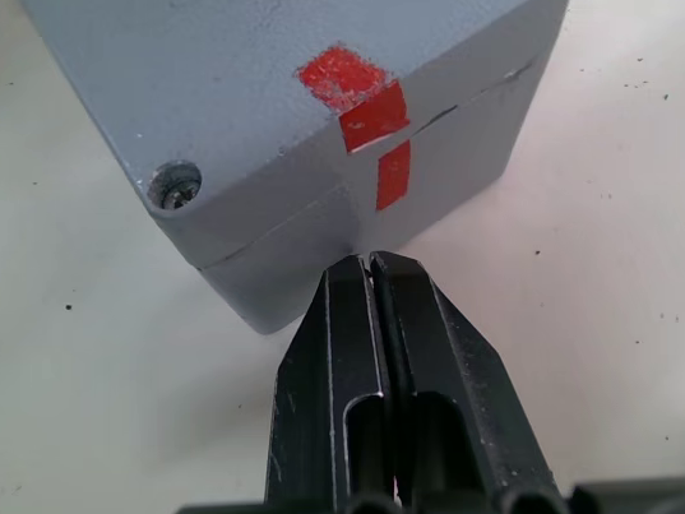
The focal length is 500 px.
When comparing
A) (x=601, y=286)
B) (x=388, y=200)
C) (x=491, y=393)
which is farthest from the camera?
(x=601, y=286)

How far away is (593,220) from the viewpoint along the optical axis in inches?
4.46

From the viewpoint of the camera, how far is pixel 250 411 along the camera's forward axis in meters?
0.104

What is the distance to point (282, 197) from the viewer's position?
0.231ft

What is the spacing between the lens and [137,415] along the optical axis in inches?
4.17

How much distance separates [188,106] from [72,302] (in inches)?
3.01

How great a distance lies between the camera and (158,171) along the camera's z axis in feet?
0.205

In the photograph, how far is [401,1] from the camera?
70 mm

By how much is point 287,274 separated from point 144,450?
52 millimetres

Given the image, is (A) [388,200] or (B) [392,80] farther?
(A) [388,200]

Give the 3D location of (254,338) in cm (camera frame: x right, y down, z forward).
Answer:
(-2.0, 1.8, 11.1)

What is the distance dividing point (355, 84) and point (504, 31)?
0.024 metres

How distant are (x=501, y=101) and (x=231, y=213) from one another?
0.051 m

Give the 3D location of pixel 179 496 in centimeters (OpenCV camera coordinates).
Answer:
(-3.3, 4.8, 9.8)

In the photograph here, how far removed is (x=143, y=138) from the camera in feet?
0.210

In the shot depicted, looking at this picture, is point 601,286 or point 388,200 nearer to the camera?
point 388,200

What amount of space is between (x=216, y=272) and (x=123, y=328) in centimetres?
5.2

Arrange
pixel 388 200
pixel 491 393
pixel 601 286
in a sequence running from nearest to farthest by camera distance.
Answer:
pixel 491 393
pixel 388 200
pixel 601 286

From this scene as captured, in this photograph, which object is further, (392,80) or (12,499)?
(12,499)

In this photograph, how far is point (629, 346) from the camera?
0.104 m

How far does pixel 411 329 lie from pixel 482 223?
51 mm

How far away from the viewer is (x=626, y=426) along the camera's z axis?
9.7cm

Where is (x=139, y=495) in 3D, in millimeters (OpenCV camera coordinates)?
(-41, 48, 99)
